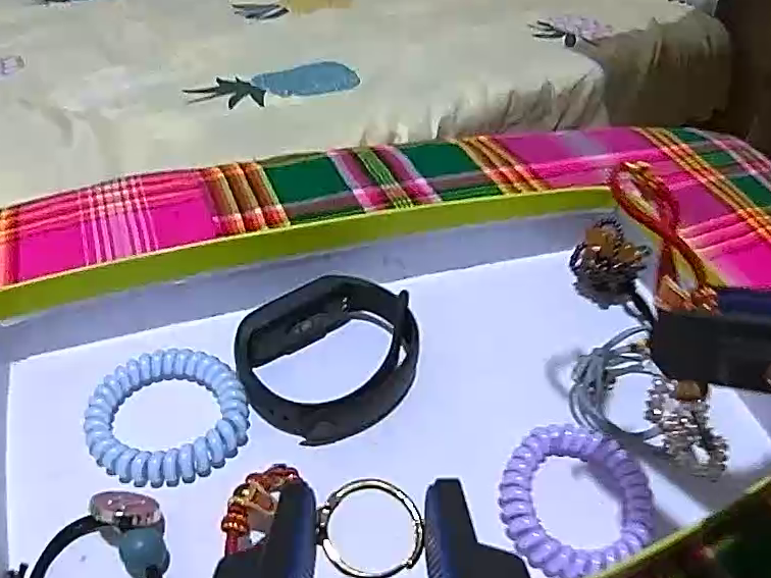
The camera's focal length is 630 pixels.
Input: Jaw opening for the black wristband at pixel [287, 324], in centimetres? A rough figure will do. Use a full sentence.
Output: The breadth of the black wristband at pixel [287, 324] is about 6 centimetres.
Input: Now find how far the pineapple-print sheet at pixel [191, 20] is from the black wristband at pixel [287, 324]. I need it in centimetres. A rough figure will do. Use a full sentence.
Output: As the crow flies, the black wristband at pixel [287, 324] to the pineapple-print sheet at pixel [191, 20] is 70 centimetres.
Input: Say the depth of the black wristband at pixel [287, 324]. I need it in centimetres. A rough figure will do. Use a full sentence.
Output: The camera sees the black wristband at pixel [287, 324] at a depth of 22 centimetres.
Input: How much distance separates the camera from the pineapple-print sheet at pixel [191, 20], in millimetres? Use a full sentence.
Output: The range from the camera to the pineapple-print sheet at pixel [191, 20] is 737 millimetres.
